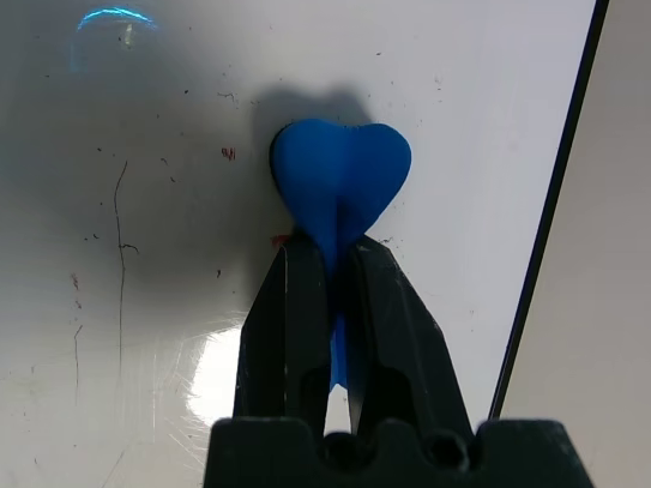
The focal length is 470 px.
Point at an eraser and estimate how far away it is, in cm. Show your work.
Position in the image: (341, 175)
Endpoints: (276, 137), (378, 216)
Apparent size = √((378 - 276)² + (216 - 137)²) = 129 px
Physical size ≈ 3.3 cm
Depth = focal length × physical size / apparent size = 470 × 3.3 / 129 = 12.0 cm
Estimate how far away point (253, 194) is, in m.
0.133
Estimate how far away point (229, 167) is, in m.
0.129
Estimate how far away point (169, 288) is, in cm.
13.1
